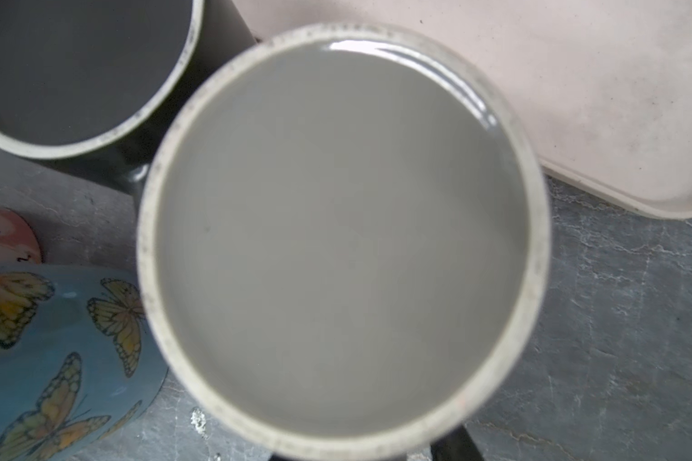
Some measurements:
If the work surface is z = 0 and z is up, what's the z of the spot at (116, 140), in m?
0.093

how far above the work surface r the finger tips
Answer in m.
0.064

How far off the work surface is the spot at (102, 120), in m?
0.093

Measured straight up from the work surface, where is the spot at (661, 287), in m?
0.000

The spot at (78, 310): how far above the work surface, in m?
0.048

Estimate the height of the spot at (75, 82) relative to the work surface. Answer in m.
0.093

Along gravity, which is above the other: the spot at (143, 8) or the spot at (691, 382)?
spot at (143, 8)

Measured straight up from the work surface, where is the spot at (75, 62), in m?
0.093

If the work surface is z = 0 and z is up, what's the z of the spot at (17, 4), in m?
0.094

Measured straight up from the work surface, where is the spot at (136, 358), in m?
0.026

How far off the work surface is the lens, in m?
0.164

